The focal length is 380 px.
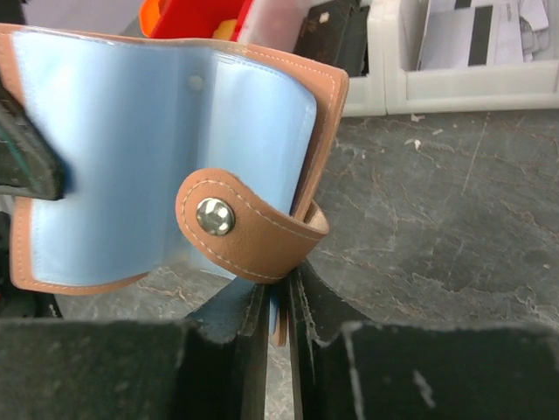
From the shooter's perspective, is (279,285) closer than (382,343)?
No

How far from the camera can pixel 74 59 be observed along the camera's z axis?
0.397 ft

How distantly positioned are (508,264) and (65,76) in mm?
250

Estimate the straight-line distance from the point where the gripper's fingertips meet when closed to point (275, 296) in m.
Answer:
0.036

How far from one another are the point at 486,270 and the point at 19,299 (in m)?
0.442

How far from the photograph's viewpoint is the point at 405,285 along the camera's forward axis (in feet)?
0.826

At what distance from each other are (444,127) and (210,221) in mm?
253

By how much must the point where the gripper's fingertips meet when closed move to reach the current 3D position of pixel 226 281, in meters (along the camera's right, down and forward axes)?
(-0.043, 0.042, 0.163)

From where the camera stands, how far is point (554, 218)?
9.12 inches

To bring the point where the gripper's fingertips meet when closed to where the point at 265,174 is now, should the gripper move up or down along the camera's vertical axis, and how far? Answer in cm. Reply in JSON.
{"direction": "up", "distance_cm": 2.9}

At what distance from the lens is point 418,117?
0.992ft

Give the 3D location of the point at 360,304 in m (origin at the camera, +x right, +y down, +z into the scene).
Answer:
(0.056, 0.065, 0.259)

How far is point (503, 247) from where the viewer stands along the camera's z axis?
0.237m

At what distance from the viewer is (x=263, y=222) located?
9.2 centimetres

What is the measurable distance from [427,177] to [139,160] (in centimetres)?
21.3

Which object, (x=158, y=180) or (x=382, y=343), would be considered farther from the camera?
(x=158, y=180)

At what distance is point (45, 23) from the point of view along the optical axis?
0.576 metres

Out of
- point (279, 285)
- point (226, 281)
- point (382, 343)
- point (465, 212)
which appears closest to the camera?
point (382, 343)

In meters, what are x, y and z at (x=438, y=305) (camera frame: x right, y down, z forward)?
(0.101, 0.061, 0.238)

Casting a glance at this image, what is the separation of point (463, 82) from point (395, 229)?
109mm

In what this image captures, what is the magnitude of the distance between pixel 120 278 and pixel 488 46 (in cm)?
30.4

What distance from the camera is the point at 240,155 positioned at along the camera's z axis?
12.9 cm

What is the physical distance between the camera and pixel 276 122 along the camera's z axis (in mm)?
118

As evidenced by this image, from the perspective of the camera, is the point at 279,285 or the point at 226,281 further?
the point at 226,281

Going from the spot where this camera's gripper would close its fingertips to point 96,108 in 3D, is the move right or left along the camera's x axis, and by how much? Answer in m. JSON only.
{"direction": "left", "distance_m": 0.061}

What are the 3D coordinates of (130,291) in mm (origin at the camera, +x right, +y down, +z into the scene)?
(-139, 76, 352)

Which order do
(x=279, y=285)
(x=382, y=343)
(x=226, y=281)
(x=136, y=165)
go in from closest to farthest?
(x=382, y=343)
(x=279, y=285)
(x=136, y=165)
(x=226, y=281)
